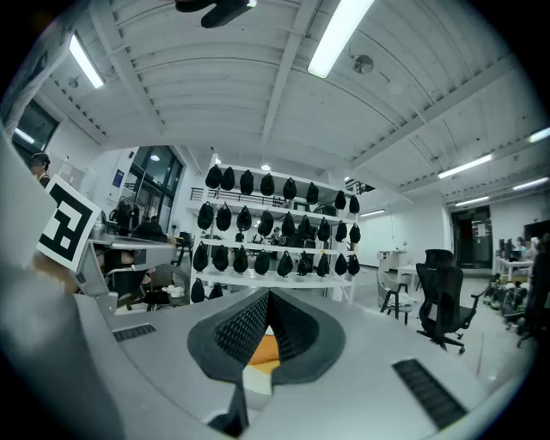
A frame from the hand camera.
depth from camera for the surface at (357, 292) About 219 centimeters
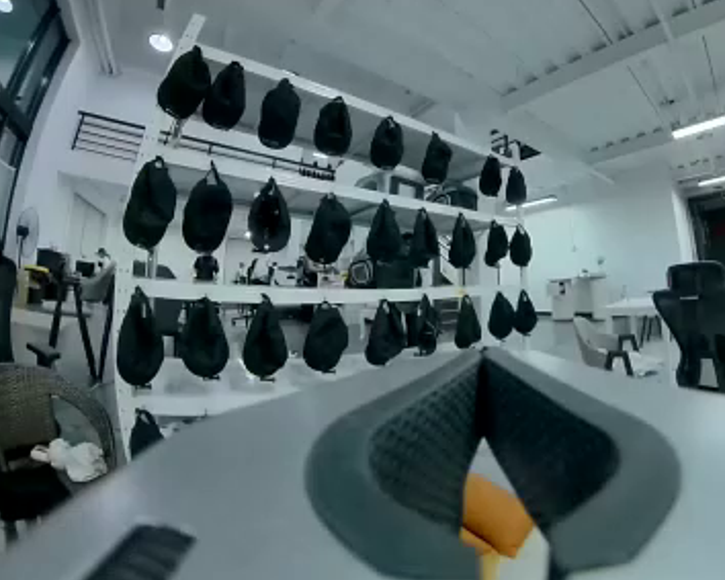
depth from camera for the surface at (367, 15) About 166 centimeters
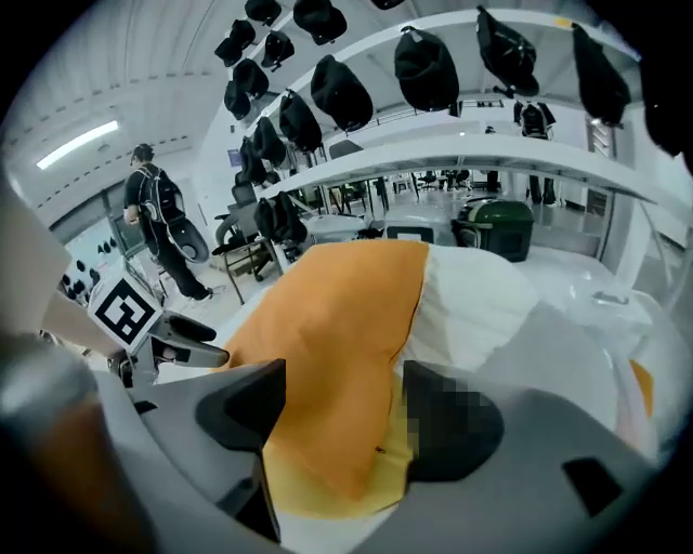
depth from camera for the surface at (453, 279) About 32 centimeters
